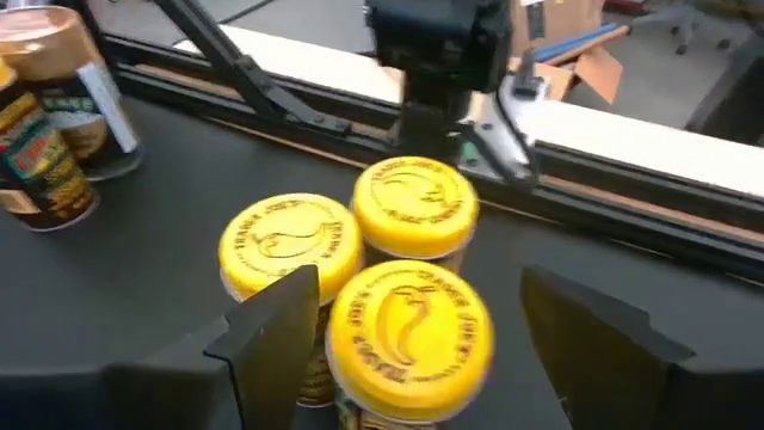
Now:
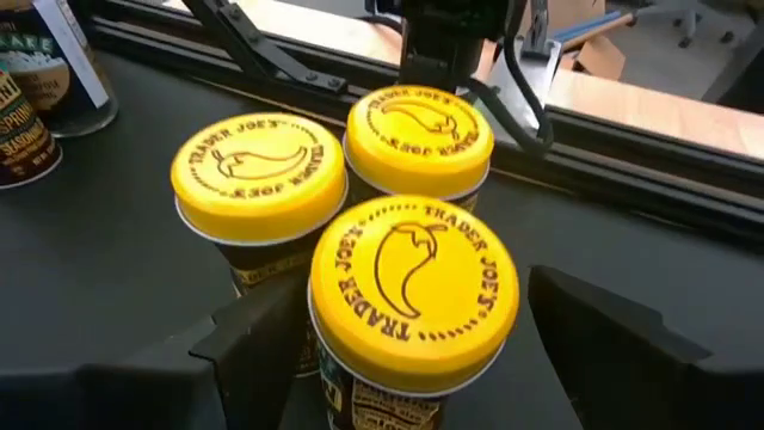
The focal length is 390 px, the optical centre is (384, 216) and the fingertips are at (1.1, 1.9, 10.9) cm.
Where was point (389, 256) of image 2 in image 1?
[390, 314]
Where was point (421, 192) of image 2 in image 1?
[417, 254]
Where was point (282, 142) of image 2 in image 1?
[304, 221]
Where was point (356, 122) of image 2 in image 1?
[361, 193]
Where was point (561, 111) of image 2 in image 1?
[549, 146]
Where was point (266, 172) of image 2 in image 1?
[297, 250]
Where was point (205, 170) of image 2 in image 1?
[249, 253]
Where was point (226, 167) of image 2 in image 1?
[264, 249]
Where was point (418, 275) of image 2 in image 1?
[412, 330]
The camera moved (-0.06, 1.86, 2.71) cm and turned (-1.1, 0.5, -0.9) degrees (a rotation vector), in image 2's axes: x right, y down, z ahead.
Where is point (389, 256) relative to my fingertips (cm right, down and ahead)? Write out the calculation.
Same point in image 1: (390, 314)
Lens distortion: small
Without the rotation = (390, 314) rotated by (1.1, -0.5, 0.9) degrees = (385, 306)
Disparity in y = 306 - 256 = 50 px
Pixels from centre = 306 - 216 = 90 px
Depth = (focal length × move down - pixels from centre × move ahead) / disparity = (390 × 1.86 - 90 × 2.71) / 50 = (725.4 - 243.9) / 50 = 481.5 / 50 = 9.6 cm
Right of the camera = (x - centre x) × depth / focal length = (389 - 384) × 9.6 / 390 = 0.1 cm
Down from the camera = (y - centre y) × depth / focal length = (256 - 216) × 9.6 / 390 = 1.0 cm
From the fingertips = (right, down, depth) - fingertips = (0.1, 1.0, 9.6) - (1.1, 1.9, 10.9) = (-1.0, -0.9, -1.3) cm
If I closed now, would that point be between the fingertips? maybe
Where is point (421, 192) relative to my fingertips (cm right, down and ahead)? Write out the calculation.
Same point in image 1: (417, 254)
Lens distortion: small
Without the rotation = (417, 254) rotated by (1.1, -0.5, 0.9) degrees = (413, 247)
Disparity in y = 247 - 192 = 55 px
Pixels from centre = 247 - 216 = 31 px
Depth = (focal length × move down - pixels from centre × move ahead) / disparity = (390 × 1.86 - 31 × 2.71) / 55 = (725.4 - 84.01) / 55 = 641.39 / 55 = 11.7 cm
Right of the camera = (x - centre x) × depth / focal length = (421 - 384) × 11.7 / 390 = 1.1 cm
Down from the camera = (y - centre y) × depth / focal length = (192 - 216) × 11.7 / 390 = -0.7 cm
From the fingertips = (right, down, depth) - fingertips = (1.1, -0.7, 11.7) - (1.1, 1.9, 10.9) = (0.0, -2.6, 0.8) cm
If I closed now, would that point be between the fingertips? no
